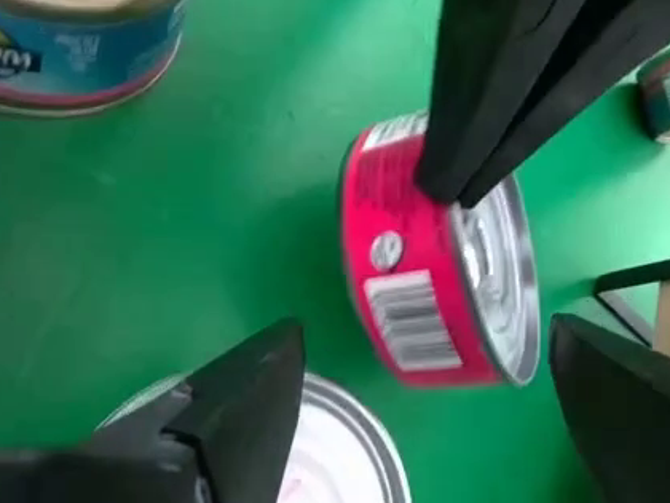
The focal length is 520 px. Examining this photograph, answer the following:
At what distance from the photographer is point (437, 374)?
140 mm

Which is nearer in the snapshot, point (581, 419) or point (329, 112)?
point (581, 419)

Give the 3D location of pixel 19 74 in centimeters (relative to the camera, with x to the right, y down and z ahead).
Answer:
(-7.5, -4.2, 12.9)

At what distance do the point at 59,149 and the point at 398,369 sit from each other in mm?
113

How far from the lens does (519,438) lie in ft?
0.710

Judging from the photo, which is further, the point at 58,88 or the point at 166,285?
the point at 166,285

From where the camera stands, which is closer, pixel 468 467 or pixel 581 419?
pixel 581 419

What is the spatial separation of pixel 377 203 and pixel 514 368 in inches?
2.45

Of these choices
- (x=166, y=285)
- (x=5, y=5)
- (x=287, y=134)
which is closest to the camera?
(x=5, y=5)

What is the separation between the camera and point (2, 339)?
5.27 inches

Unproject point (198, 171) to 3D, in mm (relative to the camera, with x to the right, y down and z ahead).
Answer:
(-43, -25, 170)

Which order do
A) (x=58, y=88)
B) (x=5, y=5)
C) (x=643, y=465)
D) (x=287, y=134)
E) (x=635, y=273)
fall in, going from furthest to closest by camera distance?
1. (x=635, y=273)
2. (x=287, y=134)
3. (x=58, y=88)
4. (x=5, y=5)
5. (x=643, y=465)

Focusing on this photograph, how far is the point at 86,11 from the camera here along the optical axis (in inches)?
4.64

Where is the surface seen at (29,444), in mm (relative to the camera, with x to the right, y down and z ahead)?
(-75, 47, 131)

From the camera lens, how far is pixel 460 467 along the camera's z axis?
19.6 cm

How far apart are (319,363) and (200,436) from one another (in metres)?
0.116

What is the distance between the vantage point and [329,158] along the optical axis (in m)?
0.198

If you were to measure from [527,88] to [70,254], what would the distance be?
0.124 meters

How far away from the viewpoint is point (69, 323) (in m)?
0.142

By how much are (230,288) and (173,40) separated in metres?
0.075

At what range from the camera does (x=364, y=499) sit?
13.7cm

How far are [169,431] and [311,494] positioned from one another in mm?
79

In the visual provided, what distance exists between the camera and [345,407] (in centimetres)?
14.2
